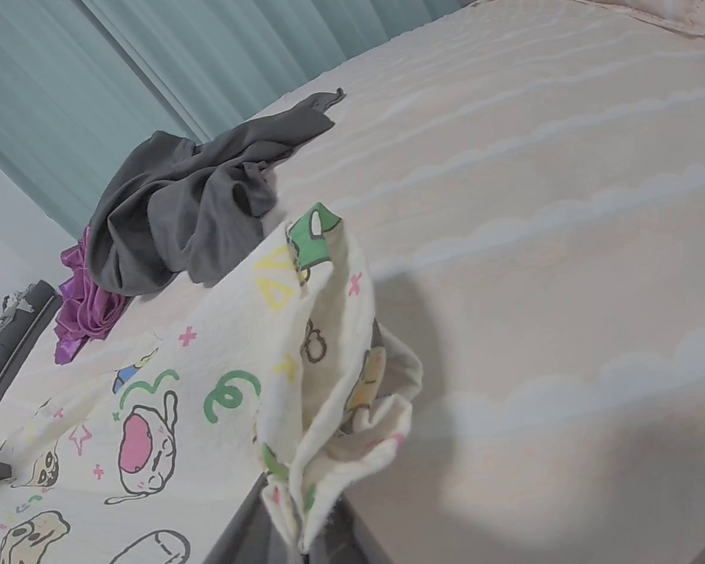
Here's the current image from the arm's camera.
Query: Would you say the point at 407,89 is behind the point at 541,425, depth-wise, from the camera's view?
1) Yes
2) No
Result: 1
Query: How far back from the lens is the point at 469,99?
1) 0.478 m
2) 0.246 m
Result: 2
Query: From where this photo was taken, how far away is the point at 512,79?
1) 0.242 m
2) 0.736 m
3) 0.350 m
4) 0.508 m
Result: 1
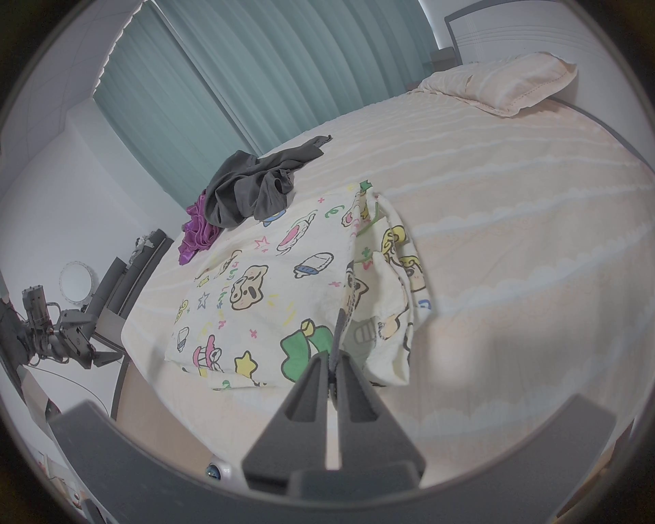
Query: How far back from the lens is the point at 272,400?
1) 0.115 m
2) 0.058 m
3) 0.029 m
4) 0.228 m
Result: 1
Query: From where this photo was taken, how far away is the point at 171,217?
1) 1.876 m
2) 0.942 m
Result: 1
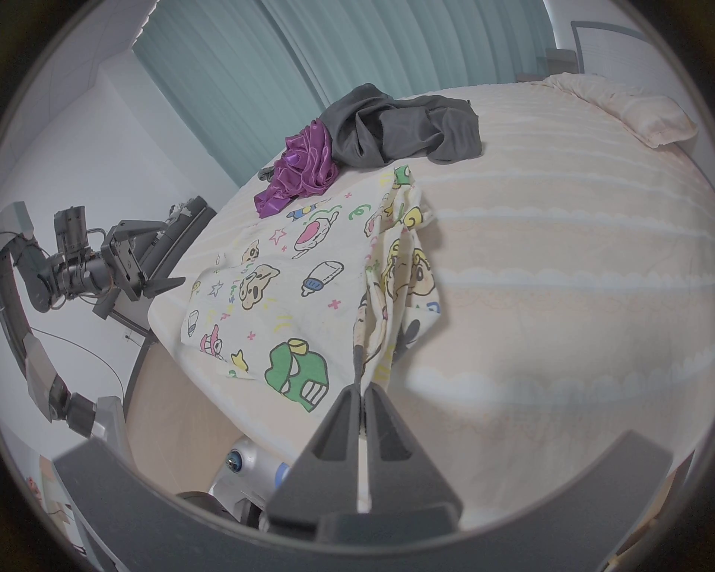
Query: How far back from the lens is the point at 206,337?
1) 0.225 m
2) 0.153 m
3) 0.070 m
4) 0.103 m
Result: 2
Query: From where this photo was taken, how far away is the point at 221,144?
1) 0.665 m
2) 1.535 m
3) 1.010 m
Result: 2
